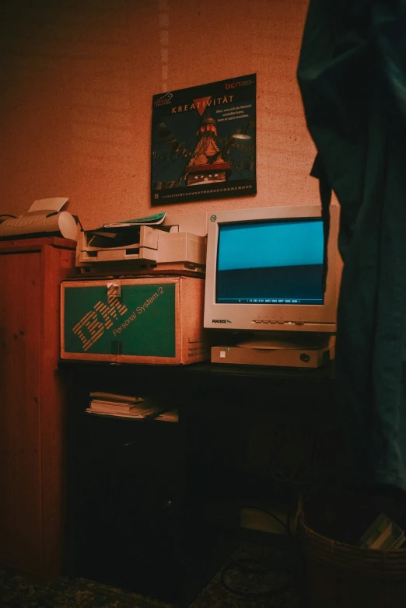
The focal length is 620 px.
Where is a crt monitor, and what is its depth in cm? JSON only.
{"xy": [271, 270], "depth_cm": 174.7}
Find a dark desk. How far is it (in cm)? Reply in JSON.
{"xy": [173, 468], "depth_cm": 172.5}
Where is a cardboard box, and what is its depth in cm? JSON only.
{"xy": [134, 320], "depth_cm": 180.3}
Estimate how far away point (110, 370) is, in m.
1.818
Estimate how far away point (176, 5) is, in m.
2.226
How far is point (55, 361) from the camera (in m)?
1.944
